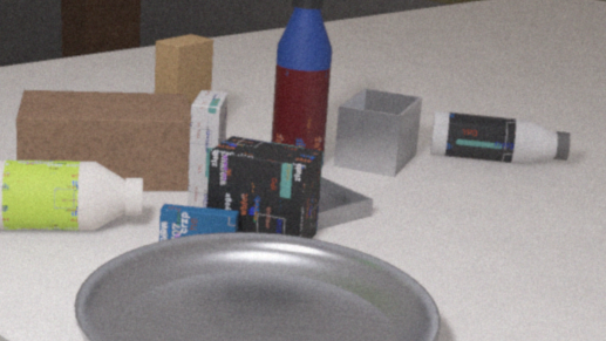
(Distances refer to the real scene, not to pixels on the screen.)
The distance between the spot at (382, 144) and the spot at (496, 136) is 13 cm.
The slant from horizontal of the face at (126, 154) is 90°.
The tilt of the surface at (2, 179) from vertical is 46°.
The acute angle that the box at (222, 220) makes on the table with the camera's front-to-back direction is 84°.
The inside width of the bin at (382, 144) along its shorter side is 6 cm.
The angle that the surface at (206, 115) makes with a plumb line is 0°.
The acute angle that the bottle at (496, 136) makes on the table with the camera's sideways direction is 7°.
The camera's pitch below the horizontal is 19°.
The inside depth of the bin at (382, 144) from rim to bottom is 6 cm.
